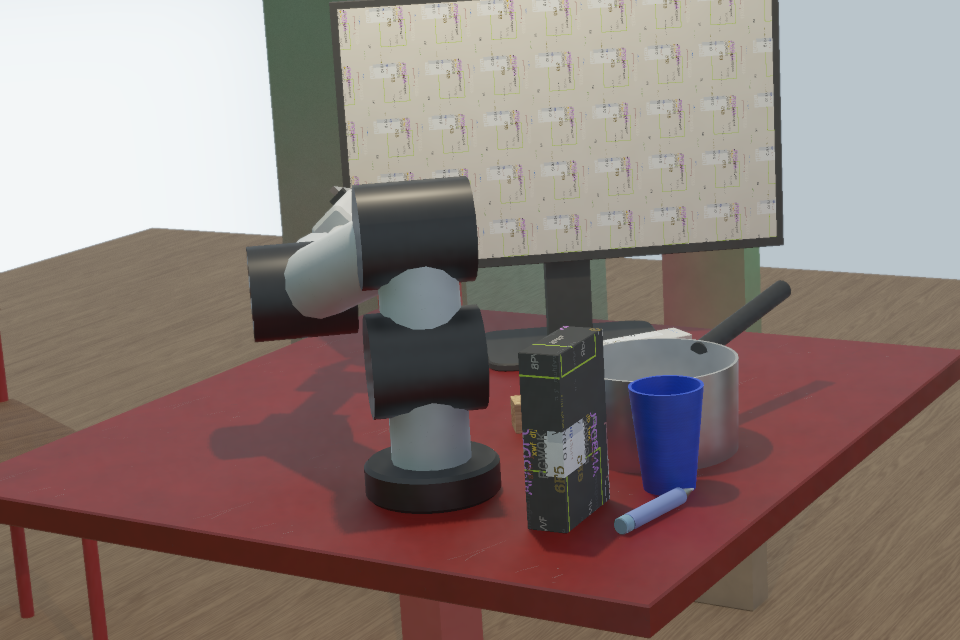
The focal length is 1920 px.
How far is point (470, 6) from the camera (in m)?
2.278
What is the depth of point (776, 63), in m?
2.325
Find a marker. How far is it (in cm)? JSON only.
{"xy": [651, 510], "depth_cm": 176.4}
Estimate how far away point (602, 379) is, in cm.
180.4
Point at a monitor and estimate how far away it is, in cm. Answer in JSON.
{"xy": [571, 129], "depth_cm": 232.2}
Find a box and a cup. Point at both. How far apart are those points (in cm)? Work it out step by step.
Box: at (564, 428), depth ≈ 173.3 cm
Cup: at (667, 430), depth ≈ 181.4 cm
Gap in the image plane ≈ 10.1 cm
Depth gap = 181.4 - 173.3 = 8.1 cm
Straight-line distance = √(gap in the image plane² + depth gap²) = √(10.1² + 8.1²) = 12.9 cm
